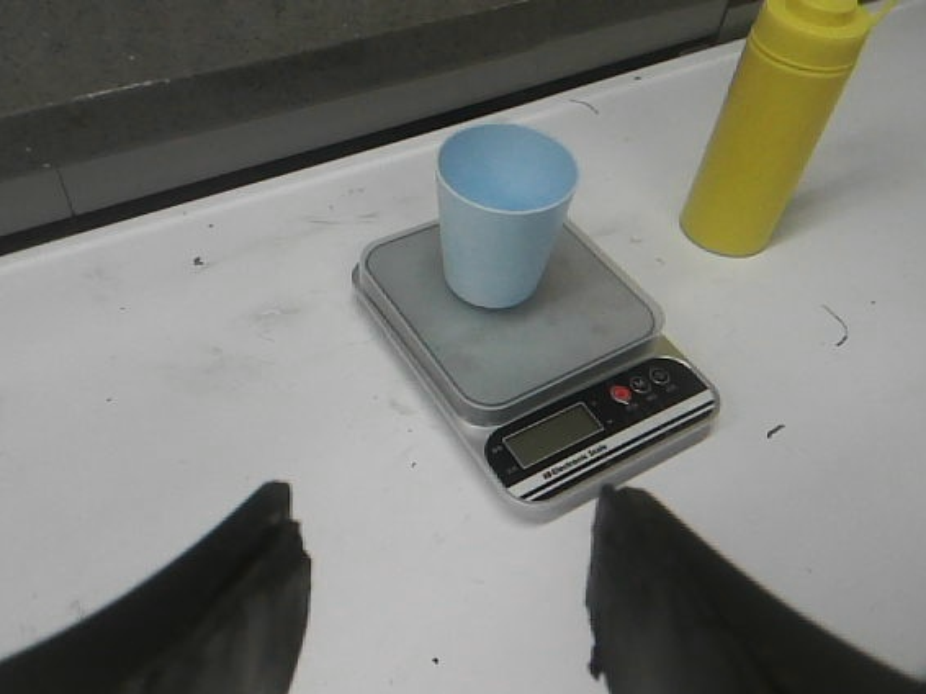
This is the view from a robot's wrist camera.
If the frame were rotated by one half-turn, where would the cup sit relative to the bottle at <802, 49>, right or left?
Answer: Right
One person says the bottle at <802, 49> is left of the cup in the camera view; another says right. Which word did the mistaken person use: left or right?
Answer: Left
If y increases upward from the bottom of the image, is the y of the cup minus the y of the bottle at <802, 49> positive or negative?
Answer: Negative
